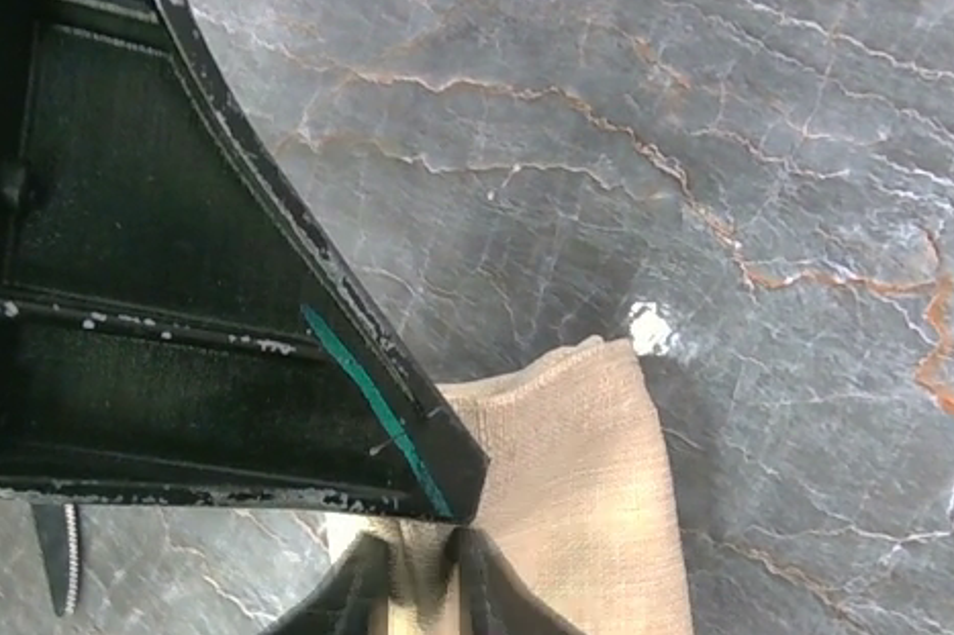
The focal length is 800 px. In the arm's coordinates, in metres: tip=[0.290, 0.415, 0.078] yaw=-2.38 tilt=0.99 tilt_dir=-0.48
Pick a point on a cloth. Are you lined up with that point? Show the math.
Cloth: at (575, 511)
Spot straight below the gripper: (446, 544)
Gap right in the picture ~ 0.016 m
Gap up in the picture ~ 0.005 m
Picture right, in the arm's axes = (cos(yaw), sin(yaw)) = (cos(-2.38), sin(-2.38)) = (-0.724, -0.690)
Picture up, in the arm's axes = (-sin(yaw), cos(yaw)) = (0.690, -0.724)
Move = gap right * picture right + gap up * picture up = 0.016 * (-0.724, -0.690) + 0.005 * (0.690, -0.724) = (-0.008, -0.015) m
Target = tip + move = (0.290, 0.415) + (-0.008, -0.015) = (0.282, 0.400) m
Distance to move = sqrt((-0.008)**2 + (-0.015)**2) = 0.017 m
Lined up (within 0.02 m)? 0.017 < 0.02, so yes
